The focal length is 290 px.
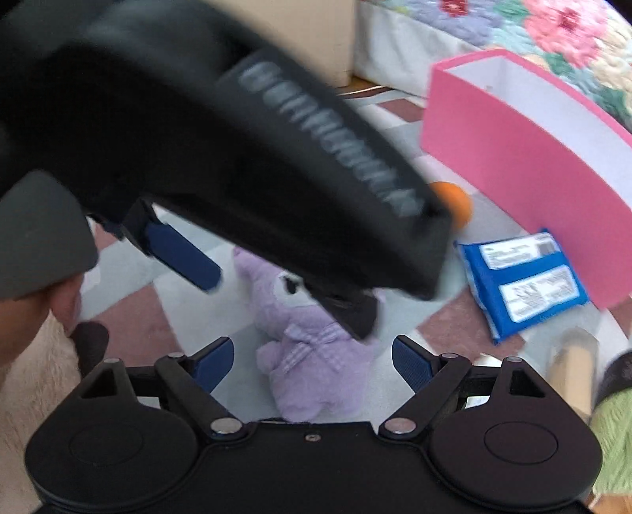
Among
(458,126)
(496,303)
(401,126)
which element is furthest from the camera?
(401,126)

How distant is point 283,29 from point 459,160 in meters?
0.269

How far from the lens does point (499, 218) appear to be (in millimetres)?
234

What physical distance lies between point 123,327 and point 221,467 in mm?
166

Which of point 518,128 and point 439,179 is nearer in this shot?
point 518,128

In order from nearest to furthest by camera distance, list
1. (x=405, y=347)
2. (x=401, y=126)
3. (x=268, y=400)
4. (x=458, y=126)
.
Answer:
(x=405, y=347) → (x=268, y=400) → (x=458, y=126) → (x=401, y=126)

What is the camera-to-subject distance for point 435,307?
0.609ft

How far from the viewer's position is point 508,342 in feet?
0.563

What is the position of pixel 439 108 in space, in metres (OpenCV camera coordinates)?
(0.124, -0.158, 0.239)

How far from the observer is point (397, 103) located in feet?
1.164

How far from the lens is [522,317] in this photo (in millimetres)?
170

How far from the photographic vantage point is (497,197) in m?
0.253

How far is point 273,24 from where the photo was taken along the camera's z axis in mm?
273

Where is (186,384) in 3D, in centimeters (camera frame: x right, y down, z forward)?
(-3.4, 3.0, 7.3)

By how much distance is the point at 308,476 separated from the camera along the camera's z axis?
0.145 ft

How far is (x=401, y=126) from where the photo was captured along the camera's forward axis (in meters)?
0.314

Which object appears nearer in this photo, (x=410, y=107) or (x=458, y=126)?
(x=458, y=126)

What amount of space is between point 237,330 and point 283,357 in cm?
3.2

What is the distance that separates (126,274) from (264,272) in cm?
10.7

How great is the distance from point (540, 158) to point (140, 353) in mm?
334

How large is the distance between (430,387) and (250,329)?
0.406 feet

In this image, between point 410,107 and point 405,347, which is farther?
point 410,107

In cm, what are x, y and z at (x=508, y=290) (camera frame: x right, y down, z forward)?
(14.1, 1.3, 18.0)
